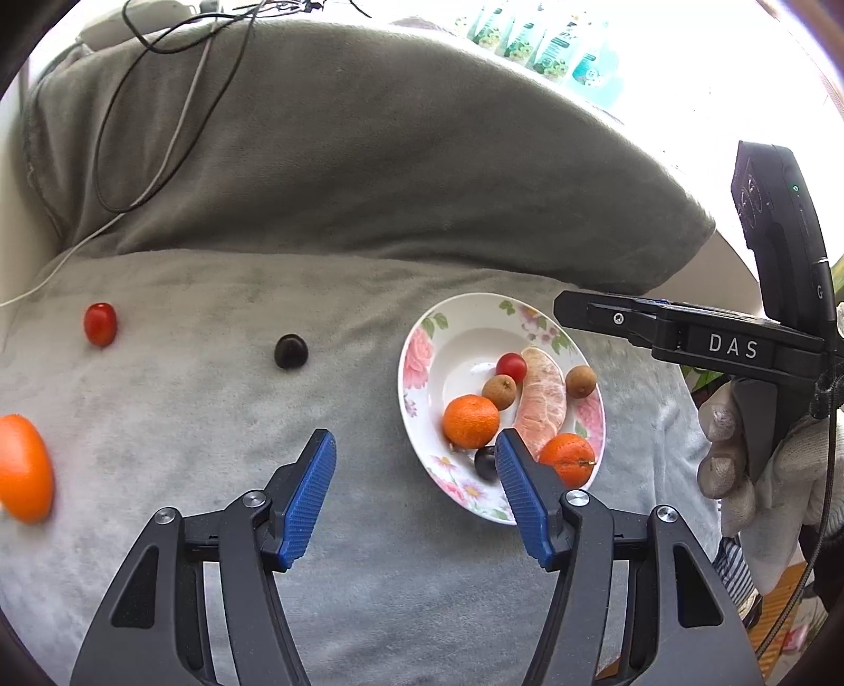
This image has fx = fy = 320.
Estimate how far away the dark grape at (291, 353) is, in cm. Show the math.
Physical size ~ 2.5 cm
Edge pixels: (291, 333), (291, 370)
Size in the image = 370 - 333 = 37 px
Depth = focal length * physical size / size in the image = 320 * 2.5 / 37 = 21.6 cm
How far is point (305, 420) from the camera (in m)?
0.197
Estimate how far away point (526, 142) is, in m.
0.216
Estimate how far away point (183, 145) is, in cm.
16.8
